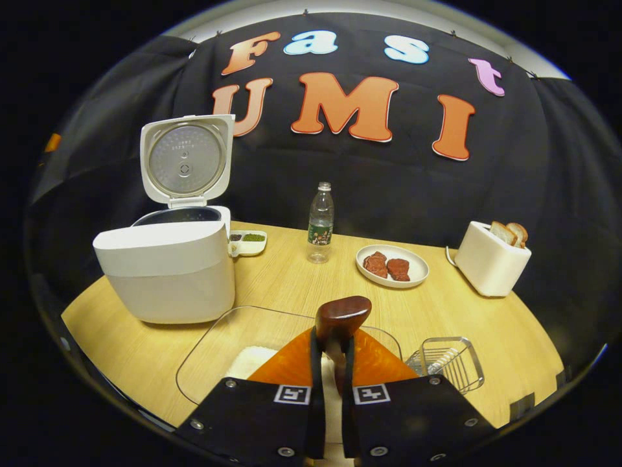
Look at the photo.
Guess how far the wooden spoon @ x=340, y=318 is from the lens. I need it in inches.
3.8 inches

Guess how far the rice cooker @ x=166, y=268 is from the lens. I need it in inches.
8.7 inches

Guess how far the point at x=328, y=124 is from the lens. I need it in inches.
25.2 inches

